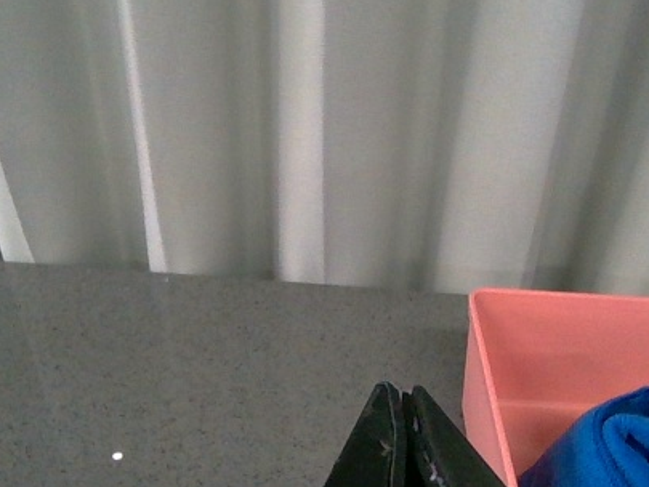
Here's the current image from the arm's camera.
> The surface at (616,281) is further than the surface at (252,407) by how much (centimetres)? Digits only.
14.6
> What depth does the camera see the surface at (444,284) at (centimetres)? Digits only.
68.9
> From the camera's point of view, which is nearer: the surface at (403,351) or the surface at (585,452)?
surface at (585,452)
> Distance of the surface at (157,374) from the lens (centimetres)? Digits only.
54.2
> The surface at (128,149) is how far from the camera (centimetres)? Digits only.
63.0
